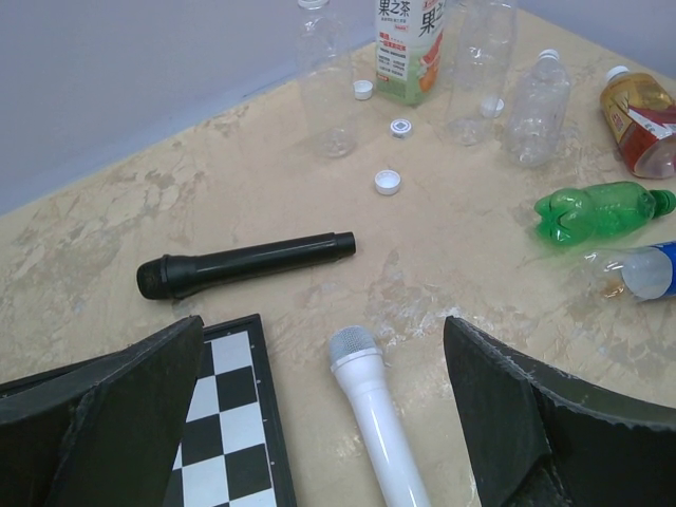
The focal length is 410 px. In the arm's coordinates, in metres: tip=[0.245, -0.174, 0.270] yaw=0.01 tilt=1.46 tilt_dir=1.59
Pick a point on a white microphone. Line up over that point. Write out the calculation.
White microphone: pixel (357, 367)
Going straight down, the gripper lands at: (356, 455)
Gap right in the picture ≈ 0.005 m
Gap up in the picture ≈ 0.062 m
Picture right, in the arm's axes = (cos(yaw), sin(yaw)) = (cos(0.01), sin(0.01)) = (1.000, 0.010)
Picture up, in the arm's axes = (-sin(yaw), cos(yaw)) = (-0.010, 1.000)
Move = gap right × picture right + gap up × picture up = 0.005 × (1.000, 0.010) + 0.062 × (-0.010, 1.000) = (0.004, 0.062) m
Goal = tip + move = (0.245, -0.174) + (0.004, 0.062) = (0.249, -0.112) m
Length of the move = √(0.004² + 0.062²) = 0.062 m
Already lined up (within 0.02 m)? 0.062 ≥ 0.02, so no
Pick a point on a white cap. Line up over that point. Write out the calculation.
White cap: pixel (388, 180)
Going straight down, the gripper lands at: (356, 455)
Gap right in the picture ≈ 0.048 m
Gap up in the picture ≈ 0.312 m
Picture right, in the arm's axes = (cos(yaw), sin(yaw)) = (cos(0.01), sin(0.01)) = (1.000, 0.010)
Picture up, in the arm's axes = (-sin(yaw), cos(yaw)) = (-0.010, 1.000)
Move = gap right × picture right + gap up × picture up = 0.048 × (1.000, 0.010) + 0.312 × (-0.010, 1.000) = (0.045, 0.312) m
Goal = tip + move = (0.245, -0.174) + (0.045, 0.312) = (0.290, 0.138) m
Length of the move = √(0.045² + 0.312²) = 0.315 m
Already lined up (within 0.02 m)? 0.315 ≥ 0.02, so no
